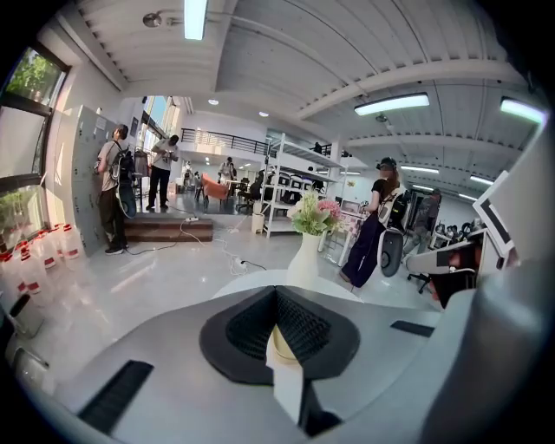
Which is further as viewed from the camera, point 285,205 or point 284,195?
point 284,195

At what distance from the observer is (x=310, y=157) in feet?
9.075

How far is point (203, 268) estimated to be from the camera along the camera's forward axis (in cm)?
134.3

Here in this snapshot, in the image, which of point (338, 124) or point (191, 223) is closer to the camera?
point (191, 223)

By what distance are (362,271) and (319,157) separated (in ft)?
7.869

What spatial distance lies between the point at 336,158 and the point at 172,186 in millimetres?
6188

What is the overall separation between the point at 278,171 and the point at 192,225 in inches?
70.76

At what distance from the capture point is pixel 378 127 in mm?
2106

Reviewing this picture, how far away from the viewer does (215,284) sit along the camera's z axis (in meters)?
1.163

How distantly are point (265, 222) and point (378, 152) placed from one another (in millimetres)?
4160

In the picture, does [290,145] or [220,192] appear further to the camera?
[220,192]

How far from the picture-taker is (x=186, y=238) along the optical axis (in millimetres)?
1797

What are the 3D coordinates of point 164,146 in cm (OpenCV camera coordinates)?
(-220.4, -156.6, 194.1)

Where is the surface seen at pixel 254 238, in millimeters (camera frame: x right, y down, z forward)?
(-351, 286, 2371)

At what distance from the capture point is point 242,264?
153.4cm

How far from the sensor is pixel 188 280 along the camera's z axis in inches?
43.61

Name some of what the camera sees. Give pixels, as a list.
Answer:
- container [284, 346]

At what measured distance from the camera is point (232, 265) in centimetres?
150.2
